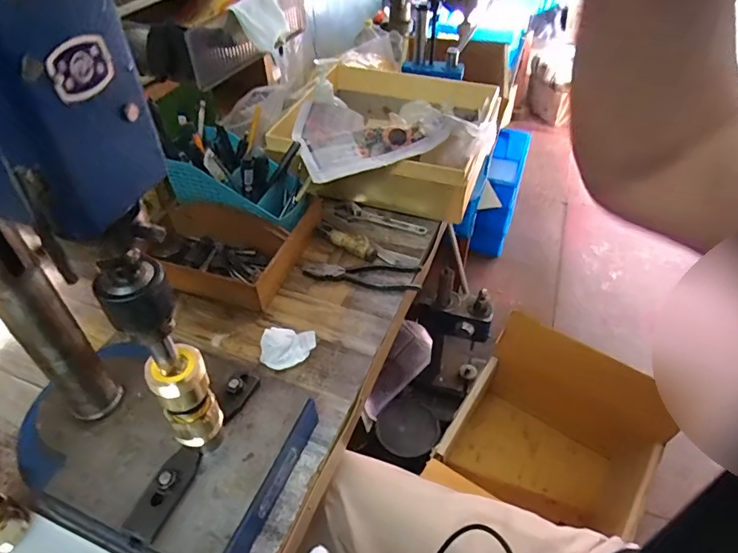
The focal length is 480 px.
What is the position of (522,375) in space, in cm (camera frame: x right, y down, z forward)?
(28.3, 18.3, 89.0)

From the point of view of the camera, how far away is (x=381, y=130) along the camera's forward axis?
683 millimetres

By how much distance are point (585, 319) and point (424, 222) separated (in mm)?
1085

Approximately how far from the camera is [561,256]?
1816mm

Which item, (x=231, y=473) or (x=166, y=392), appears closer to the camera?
(x=166, y=392)

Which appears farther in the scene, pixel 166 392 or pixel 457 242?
pixel 457 242

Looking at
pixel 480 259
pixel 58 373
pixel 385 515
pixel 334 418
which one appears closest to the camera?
pixel 58 373

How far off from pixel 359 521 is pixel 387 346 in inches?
8.18

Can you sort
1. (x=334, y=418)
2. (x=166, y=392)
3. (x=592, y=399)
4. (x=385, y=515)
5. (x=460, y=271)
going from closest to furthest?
1. (x=166, y=392)
2. (x=334, y=418)
3. (x=385, y=515)
4. (x=592, y=399)
5. (x=460, y=271)

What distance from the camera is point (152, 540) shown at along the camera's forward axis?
376 millimetres

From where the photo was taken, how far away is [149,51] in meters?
0.602

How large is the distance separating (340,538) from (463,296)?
65.9 centimetres

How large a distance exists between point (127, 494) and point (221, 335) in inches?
8.43

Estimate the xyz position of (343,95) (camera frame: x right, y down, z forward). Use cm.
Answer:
(-4.9, -35.4, 94.3)

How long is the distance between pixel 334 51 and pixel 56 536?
1.710 meters

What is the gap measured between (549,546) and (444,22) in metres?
1.981

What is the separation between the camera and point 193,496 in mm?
400

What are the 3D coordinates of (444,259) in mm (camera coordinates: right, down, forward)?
(174, -40, 1114)

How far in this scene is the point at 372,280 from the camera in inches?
25.29

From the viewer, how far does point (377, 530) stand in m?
0.561

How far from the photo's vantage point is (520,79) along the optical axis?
2551 millimetres

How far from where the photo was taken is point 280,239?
2.099ft

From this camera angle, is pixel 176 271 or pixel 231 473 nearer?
pixel 231 473
